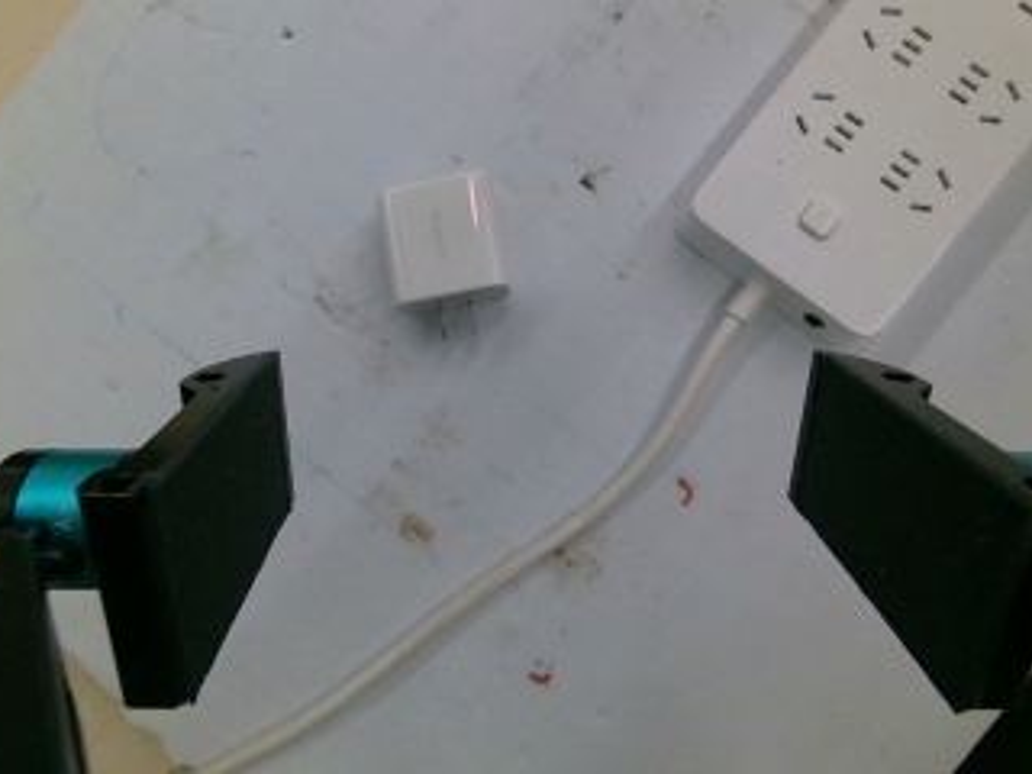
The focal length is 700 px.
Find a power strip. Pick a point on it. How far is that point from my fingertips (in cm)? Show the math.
Where the fingertips would meet: at (540, 433), depth: about 11.4 cm
Power strip: at (885, 137), depth: about 26.0 cm
Forward = object depth - fingertip depth = 26.0 - 11.4 = 14.6 cm
Right of the fingertips: about 14.2 cm
Down from the fingertips: about -10.1 cm
Straight-line distance = sqrt(forward^2 + right^2 + down^2) = sqrt(14.6^2 + 14.2^2 + (-10.1)^2) = 22.7 cm
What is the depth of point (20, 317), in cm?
31.6
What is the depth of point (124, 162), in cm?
31.7
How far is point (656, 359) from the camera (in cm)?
28.9
